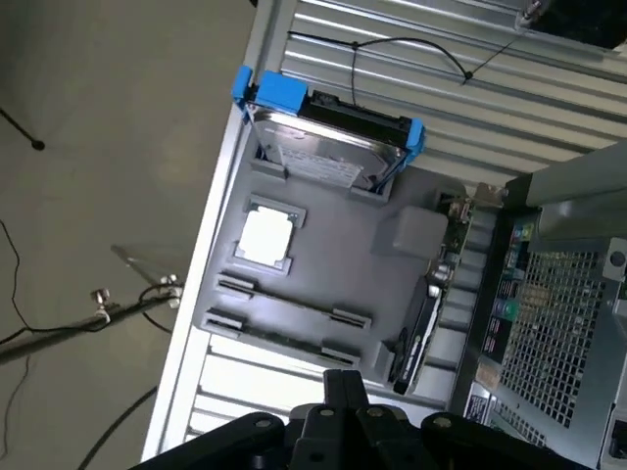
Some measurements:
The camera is 38 centimeters above the tabletop.
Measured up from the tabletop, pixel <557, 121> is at 0 centimeters.
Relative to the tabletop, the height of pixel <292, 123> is 15 centimeters.
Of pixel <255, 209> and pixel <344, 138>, pixel <255, 209> is lower.
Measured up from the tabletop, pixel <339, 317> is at 3 centimeters.
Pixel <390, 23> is 0 centimeters above the tabletop.
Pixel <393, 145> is 16 centimeters above the tabletop.
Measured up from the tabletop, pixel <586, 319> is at 14 centimeters.
